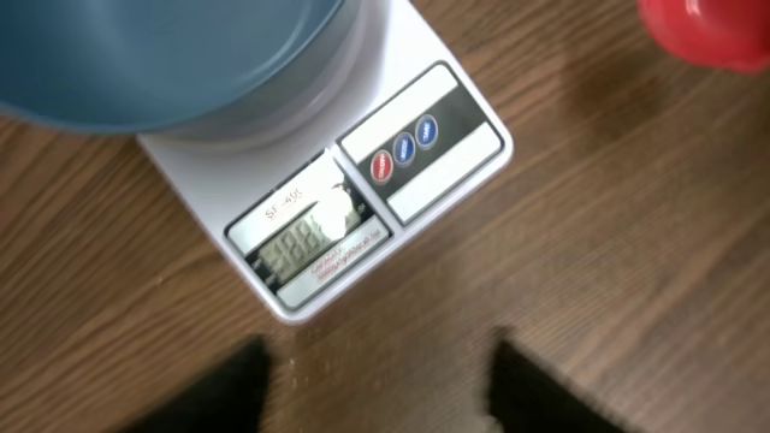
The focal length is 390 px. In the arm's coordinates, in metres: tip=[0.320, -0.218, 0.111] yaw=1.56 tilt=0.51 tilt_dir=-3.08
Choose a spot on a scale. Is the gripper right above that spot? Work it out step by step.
Scale: pixel (314, 193)
Where the gripper would land: (393, 290)
Offset right in the picture ≈ -0.040 m
Offset up in the picture ≈ 0.051 m
Picture right, in the arm's axes = (cos(yaw), sin(yaw)) = (cos(1.56), sin(1.56)) = (0.011, 1.000)
Picture up, in the arm's axes = (-sin(yaw), cos(yaw)) = (-1.000, 0.011)
Move = offset right × picture right + offset up × picture up = -0.040 × (0.011, 1.000) + 0.051 × (-1.000, 0.011) = (-0.051, -0.039) m
Goal = tip + move = (0.320, -0.218) + (-0.051, -0.039) = (0.269, -0.257) m
Length of the move = √((-0.051)² + (-0.039)²) = 0.064 m
Lined up (within 0.02 m)? 0.064 ≥ 0.02, so no
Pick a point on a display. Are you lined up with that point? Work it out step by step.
Display: pixel (321, 226)
Where the gripper would land: (393, 290)
Offset right in the picture ≈ -0.036 m
Offset up in the picture ≈ 0.035 m
Picture right, in the arm's axes = (cos(yaw), sin(yaw)) = (cos(1.56), sin(1.56)) = (0.011, 1.000)
Picture up, in the arm's axes = (-sin(yaw), cos(yaw)) = (-1.000, 0.011)
Move = offset right × picture right + offset up × picture up = -0.036 × (0.011, 1.000) + 0.035 × (-1.000, 0.011) = (-0.035, -0.036) m
Goal = tip + move = (0.320, -0.218) + (-0.035, -0.036) = (0.285, -0.254) m
Length of the move = √((-0.035)² + (-0.036)²) = 0.050 m
Lined up (within 0.02 m)? 0.050 ≥ 0.02, so no
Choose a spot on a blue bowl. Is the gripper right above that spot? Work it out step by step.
Blue bowl: pixel (118, 66)
Where the gripper would land: (393, 290)
Offset right in the picture ≈ -0.127 m
Offset up in the picture ≈ 0.106 m
Picture right, in the arm's axes = (cos(yaw), sin(yaw)) = (cos(1.56), sin(1.56)) = (0.011, 1.000)
Picture up, in the arm's axes = (-sin(yaw), cos(yaw)) = (-1.000, 0.011)
Move = offset right × picture right + offset up × picture up = -0.127 × (0.011, 1.000) + 0.106 × (-1.000, 0.011) = (-0.107, -0.126) m
Goal = tip + move = (0.320, -0.218) + (-0.107, -0.126) = (0.213, -0.344) m
Length of the move = √((-0.107)² + (-0.126)²) = 0.165 m
Lined up (within 0.02 m)? 0.165 ≥ 0.02, so no
